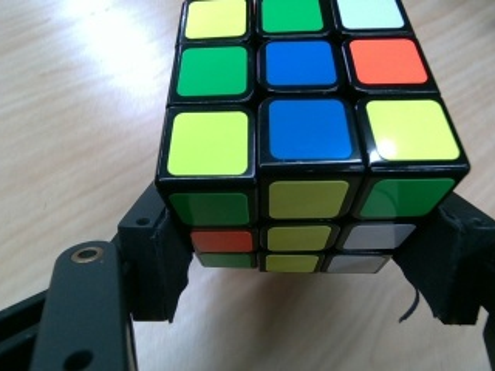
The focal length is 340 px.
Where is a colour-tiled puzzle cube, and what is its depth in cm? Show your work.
Position in the image: (313, 156)
Opposite edges: (163, 136), (457, 136)
Span in pixels = 457 - 163 = 294 px
True span ~ 5.5 cm
Distance = focal length * true span / span in pixels = 340 * 5.5 / 294 = 6.4 cm
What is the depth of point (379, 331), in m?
0.118
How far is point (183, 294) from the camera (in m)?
0.128
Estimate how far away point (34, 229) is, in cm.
14.5
